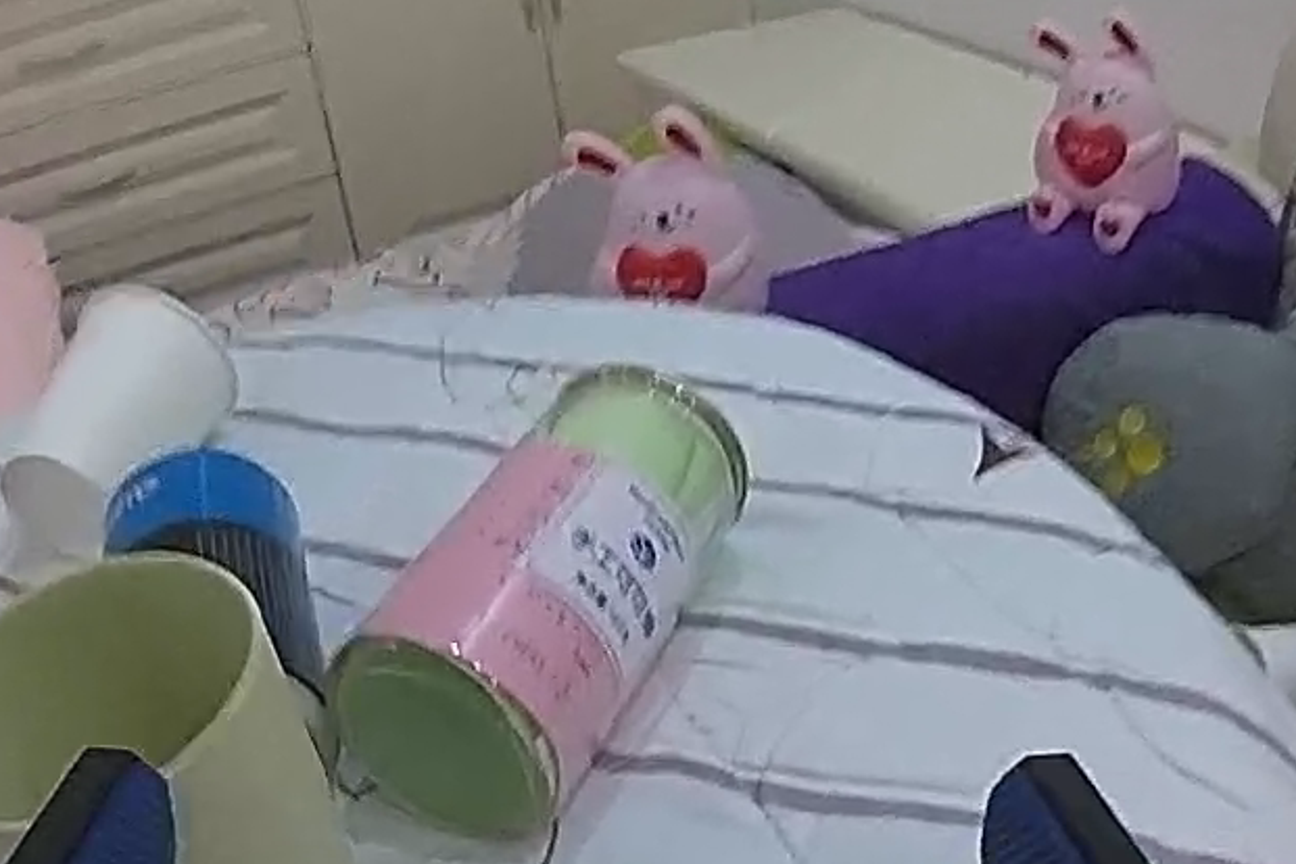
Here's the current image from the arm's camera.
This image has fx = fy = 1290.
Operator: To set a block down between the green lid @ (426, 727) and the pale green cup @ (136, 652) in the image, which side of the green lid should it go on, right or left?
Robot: left
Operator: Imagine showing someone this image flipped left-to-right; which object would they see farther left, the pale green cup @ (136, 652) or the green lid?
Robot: the green lid
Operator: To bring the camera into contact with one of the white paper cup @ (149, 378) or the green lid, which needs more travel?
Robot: the white paper cup
